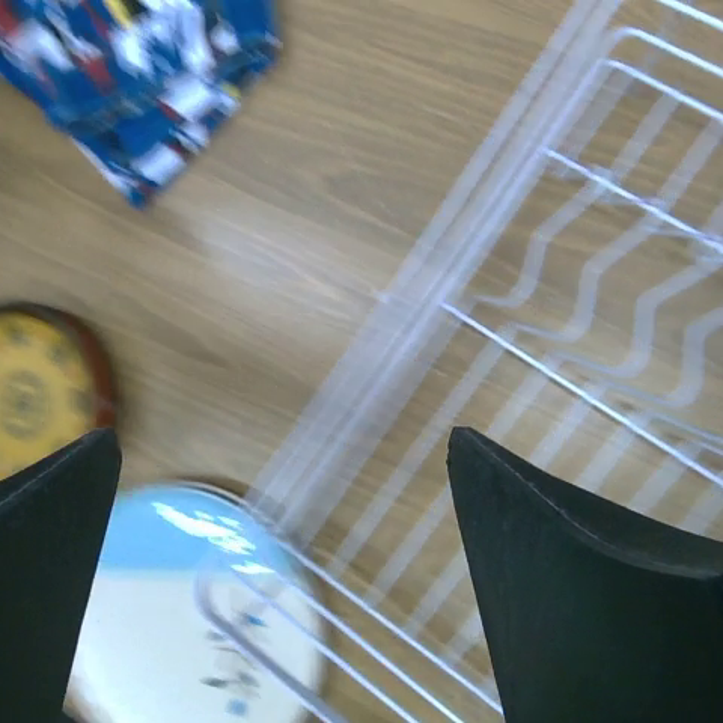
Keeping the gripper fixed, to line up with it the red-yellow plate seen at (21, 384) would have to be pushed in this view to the right.
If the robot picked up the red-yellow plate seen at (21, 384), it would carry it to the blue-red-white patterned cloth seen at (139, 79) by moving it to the right in the frame.
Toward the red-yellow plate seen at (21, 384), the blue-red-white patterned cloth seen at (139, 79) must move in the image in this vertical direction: down.
